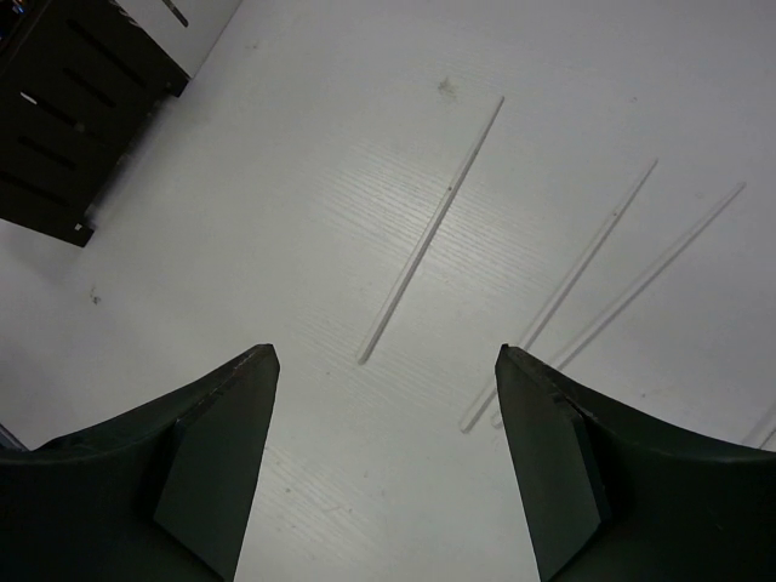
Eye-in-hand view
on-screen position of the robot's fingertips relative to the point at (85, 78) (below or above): Below
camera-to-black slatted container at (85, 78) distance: 14.6 inches
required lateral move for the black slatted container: Left
